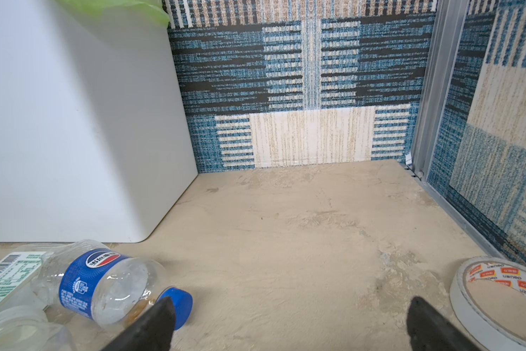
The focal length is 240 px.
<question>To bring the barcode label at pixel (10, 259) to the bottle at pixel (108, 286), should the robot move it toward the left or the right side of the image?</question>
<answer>right</answer>
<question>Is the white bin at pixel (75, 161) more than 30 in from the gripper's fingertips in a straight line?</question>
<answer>nope</answer>
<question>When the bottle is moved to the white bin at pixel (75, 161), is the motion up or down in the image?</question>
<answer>up</answer>
